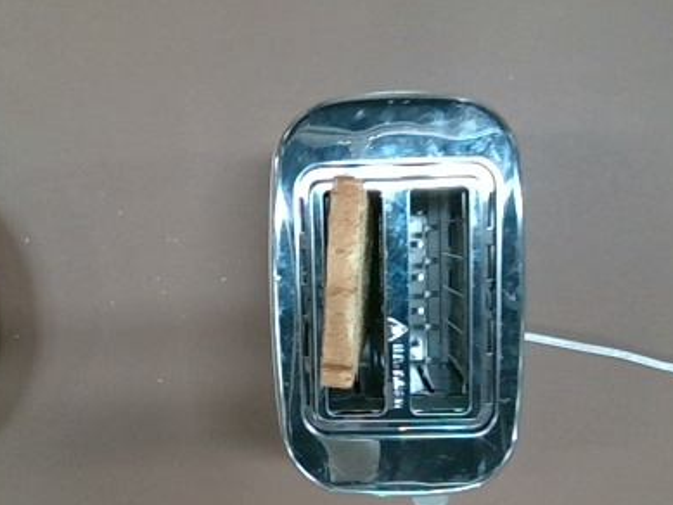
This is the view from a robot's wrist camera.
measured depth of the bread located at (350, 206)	14.8in
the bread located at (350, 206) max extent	4.7in
